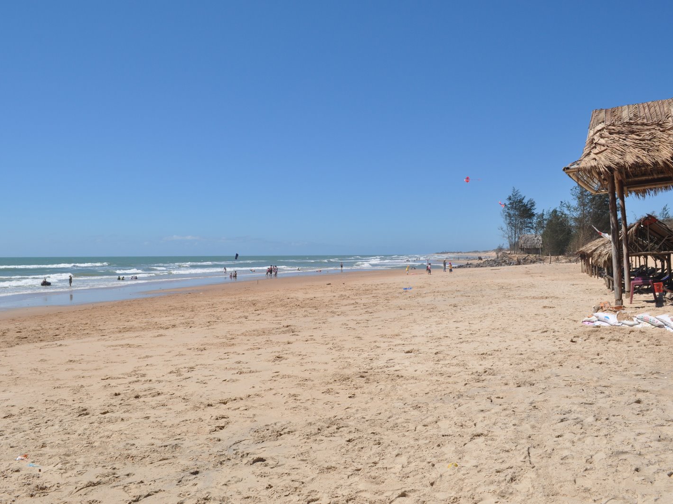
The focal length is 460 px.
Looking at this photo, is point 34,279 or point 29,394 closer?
point 29,394

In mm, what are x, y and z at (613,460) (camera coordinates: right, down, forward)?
(1846, 1389, 3064)

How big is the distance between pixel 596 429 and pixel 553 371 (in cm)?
171

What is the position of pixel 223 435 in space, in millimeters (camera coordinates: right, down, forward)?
(-974, 1581, 4004)

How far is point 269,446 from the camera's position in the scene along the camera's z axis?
372 cm

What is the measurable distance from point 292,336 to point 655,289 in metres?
6.44

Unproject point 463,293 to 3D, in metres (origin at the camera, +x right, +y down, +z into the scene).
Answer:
(3.98, 1.31, 14.45)

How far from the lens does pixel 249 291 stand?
21294 mm

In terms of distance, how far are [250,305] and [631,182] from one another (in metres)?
10.7

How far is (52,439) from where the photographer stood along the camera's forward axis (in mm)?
4015

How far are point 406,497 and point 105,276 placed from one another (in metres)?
42.1

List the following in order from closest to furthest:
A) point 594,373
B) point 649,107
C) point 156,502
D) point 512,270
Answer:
point 156,502 → point 594,373 → point 649,107 → point 512,270

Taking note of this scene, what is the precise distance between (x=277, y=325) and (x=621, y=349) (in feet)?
21.1

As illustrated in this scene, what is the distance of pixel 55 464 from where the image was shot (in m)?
3.55

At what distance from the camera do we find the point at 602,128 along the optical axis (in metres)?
8.54

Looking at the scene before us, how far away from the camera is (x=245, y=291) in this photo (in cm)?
2169

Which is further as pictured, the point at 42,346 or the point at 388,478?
the point at 42,346

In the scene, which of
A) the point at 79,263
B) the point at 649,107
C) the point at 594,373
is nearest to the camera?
the point at 594,373

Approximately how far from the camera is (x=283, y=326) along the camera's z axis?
9.75 m

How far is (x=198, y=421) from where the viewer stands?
170 inches

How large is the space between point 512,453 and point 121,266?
65741mm

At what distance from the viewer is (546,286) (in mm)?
15206

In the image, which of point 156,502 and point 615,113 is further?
point 615,113
